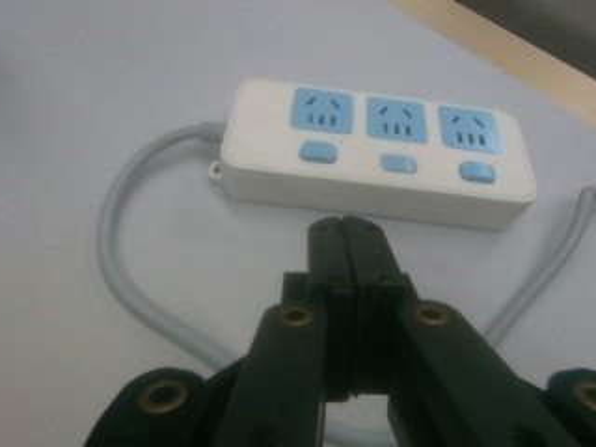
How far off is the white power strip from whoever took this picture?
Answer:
About 8.4 inches
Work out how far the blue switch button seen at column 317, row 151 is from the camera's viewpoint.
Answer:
About 8.2 inches
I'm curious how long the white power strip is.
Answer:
About 6.5 inches
